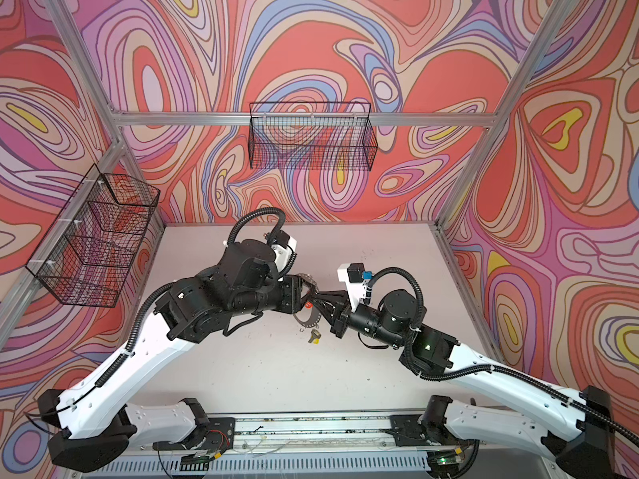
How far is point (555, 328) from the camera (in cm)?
74.5
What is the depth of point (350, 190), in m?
1.171
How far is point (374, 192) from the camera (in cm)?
118.9
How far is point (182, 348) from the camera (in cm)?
40.2
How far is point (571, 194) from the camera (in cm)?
69.8
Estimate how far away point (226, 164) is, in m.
1.068
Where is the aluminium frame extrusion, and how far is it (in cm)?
(120, 113), 89.4 cm
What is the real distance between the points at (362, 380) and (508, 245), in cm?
60.8
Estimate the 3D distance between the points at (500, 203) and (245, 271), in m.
0.894
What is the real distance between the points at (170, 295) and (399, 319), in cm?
36.7
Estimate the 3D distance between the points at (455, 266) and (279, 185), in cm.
76.4
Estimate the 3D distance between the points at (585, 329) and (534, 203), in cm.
34.0
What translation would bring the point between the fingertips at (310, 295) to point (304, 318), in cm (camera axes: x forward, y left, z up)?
2.5, 1.0, -5.7
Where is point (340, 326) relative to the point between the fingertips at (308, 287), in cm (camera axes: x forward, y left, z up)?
-3.6, -6.0, -7.0
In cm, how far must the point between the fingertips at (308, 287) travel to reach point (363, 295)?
11.1
